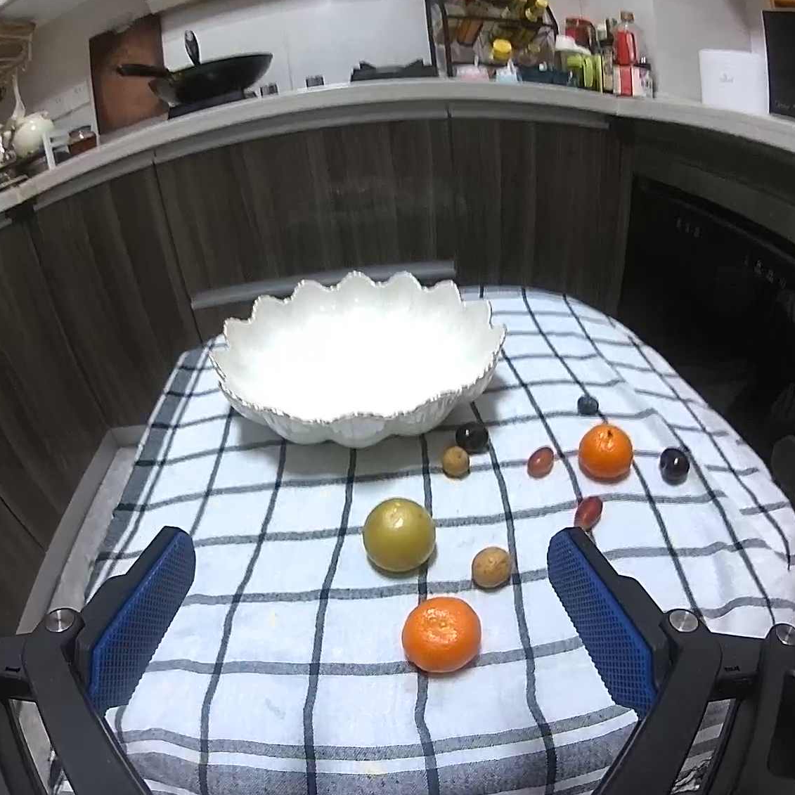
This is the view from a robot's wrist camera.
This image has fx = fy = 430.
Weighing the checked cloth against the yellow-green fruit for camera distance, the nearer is the checked cloth.
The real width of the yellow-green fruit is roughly 5 cm.
